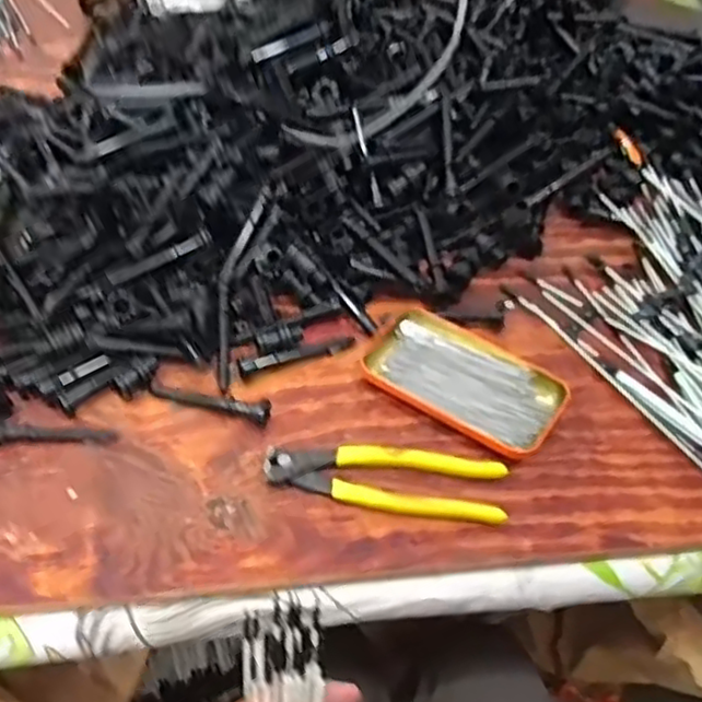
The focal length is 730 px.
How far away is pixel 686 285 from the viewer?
0.643m

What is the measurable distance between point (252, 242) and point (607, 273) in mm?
298

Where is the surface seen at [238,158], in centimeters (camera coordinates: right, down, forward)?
(-9.9, -15.3, 64.8)

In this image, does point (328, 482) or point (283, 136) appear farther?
point (283, 136)

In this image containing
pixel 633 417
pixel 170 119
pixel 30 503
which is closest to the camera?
pixel 30 503

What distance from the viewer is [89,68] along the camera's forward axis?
2.739 ft

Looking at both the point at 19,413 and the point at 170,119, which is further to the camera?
the point at 170,119

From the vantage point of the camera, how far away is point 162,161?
65.6 cm

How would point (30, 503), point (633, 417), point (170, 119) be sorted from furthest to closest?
1. point (170, 119)
2. point (633, 417)
3. point (30, 503)

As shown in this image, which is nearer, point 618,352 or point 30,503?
point 30,503

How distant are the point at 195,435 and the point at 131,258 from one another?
161 millimetres

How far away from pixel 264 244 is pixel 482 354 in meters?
0.197

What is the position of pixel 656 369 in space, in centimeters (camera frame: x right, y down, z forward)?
(22.9, 2.2, 60.3)

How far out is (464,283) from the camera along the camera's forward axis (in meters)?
0.641

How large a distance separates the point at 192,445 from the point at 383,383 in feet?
0.497

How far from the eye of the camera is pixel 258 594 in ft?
1.541

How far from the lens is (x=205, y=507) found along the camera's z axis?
50.1cm

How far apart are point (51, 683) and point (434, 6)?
2.590 feet

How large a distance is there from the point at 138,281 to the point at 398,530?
11.49 inches

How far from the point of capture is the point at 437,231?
0.672 meters

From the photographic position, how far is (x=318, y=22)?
30.37 inches

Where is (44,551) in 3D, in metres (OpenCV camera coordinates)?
(-0.214, 0.140, 0.471)

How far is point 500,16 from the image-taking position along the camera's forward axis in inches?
31.60
